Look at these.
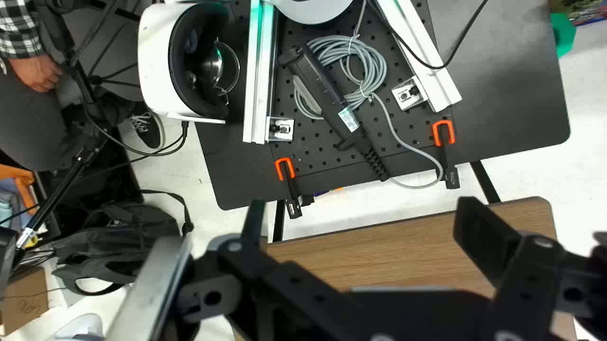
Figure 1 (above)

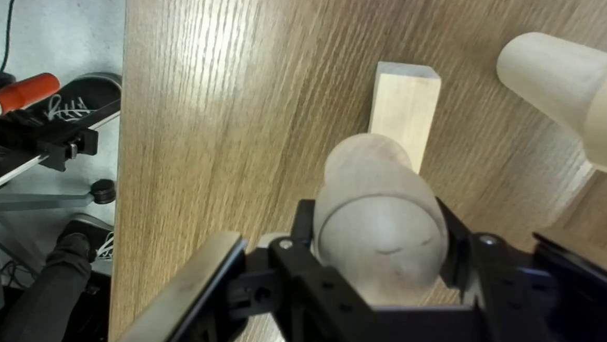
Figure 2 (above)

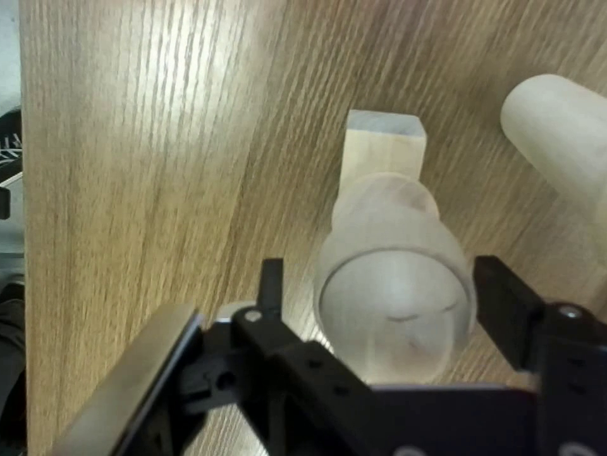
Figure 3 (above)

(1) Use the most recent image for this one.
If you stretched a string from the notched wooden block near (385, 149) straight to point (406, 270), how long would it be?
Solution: 6.4 cm
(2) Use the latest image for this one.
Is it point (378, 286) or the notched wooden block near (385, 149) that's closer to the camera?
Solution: point (378, 286)
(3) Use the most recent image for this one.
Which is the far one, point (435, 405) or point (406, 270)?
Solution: point (406, 270)
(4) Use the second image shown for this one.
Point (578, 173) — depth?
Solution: 22.3 cm
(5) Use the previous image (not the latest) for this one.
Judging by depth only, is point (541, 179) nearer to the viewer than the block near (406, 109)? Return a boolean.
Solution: false
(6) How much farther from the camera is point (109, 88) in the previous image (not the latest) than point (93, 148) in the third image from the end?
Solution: 38.3 cm
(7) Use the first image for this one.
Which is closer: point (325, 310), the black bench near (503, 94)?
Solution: point (325, 310)
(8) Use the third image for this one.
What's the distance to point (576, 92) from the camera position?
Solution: 15.1 cm
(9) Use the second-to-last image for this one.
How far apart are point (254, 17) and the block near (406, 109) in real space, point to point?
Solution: 9.5 cm
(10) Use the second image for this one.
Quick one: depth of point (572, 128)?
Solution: 13.6 cm
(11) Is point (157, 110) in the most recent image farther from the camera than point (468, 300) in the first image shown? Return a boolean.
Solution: true
